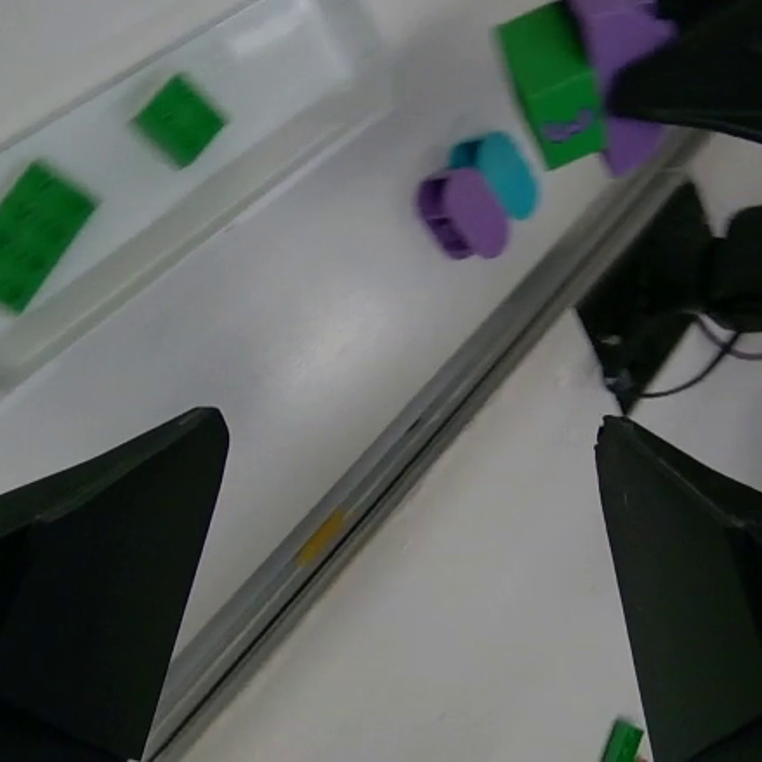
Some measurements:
If a robot that mixes up left and right were told to grab the one on the left in this view, which of the small green brick located at 179,120 or the purple lego located at 460,210 would it grab? Answer in JSON. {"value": "the purple lego"}
Suppose the purple lego located at 460,210 got nudged directly toward the small green brick located at 179,120. Would it move to the left or right in the image? Answer in JSON. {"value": "left"}
